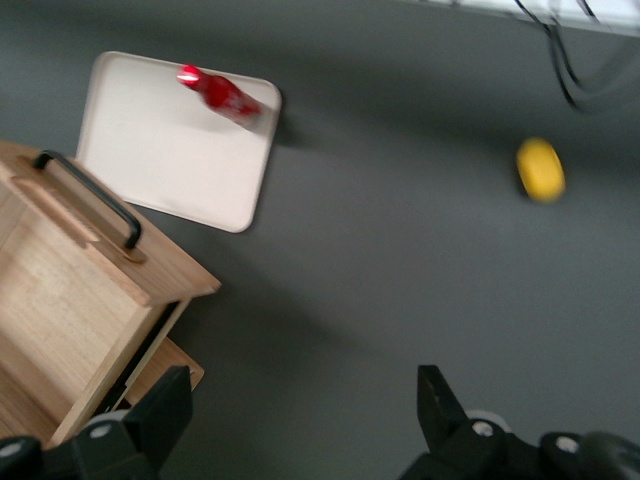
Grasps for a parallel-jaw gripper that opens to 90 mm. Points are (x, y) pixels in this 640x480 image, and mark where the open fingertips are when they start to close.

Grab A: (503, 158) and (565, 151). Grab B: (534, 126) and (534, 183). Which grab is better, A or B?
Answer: A

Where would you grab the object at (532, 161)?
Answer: [[511, 185], [563, 157]]

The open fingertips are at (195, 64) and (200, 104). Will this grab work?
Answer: Yes

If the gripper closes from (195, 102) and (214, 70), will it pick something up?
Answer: Yes

